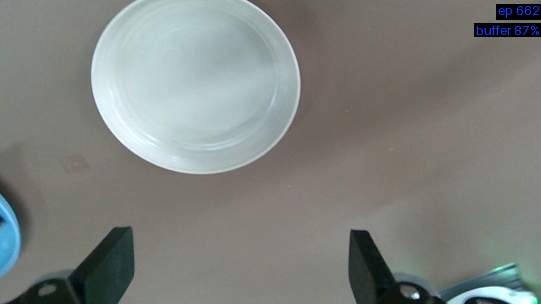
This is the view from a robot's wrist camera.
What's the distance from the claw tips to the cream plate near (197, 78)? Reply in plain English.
I estimate 0.231 m.
